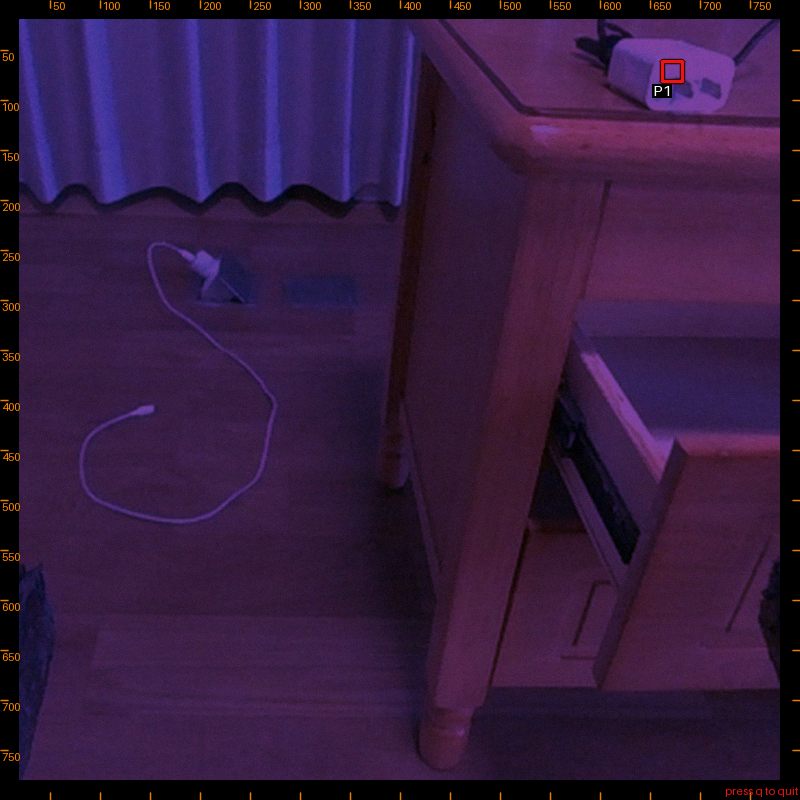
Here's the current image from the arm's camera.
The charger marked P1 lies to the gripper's right.
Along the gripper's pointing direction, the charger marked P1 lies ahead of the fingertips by 32 centimeters.
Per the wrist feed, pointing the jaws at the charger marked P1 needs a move up.
